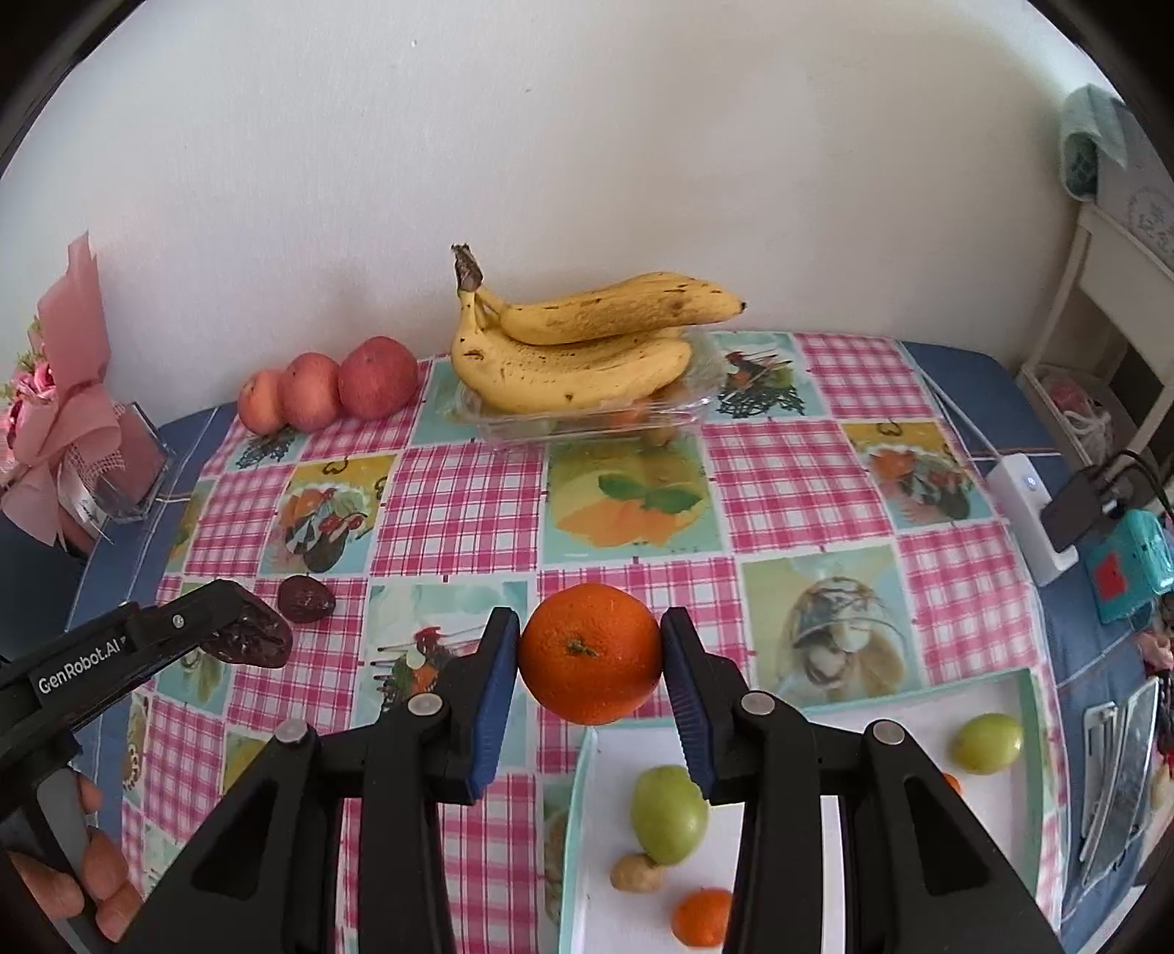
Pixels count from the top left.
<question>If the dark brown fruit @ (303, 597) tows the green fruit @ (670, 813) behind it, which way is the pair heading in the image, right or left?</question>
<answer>Left</answer>
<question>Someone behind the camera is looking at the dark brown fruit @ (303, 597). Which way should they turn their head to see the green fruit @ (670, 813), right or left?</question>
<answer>Right</answer>
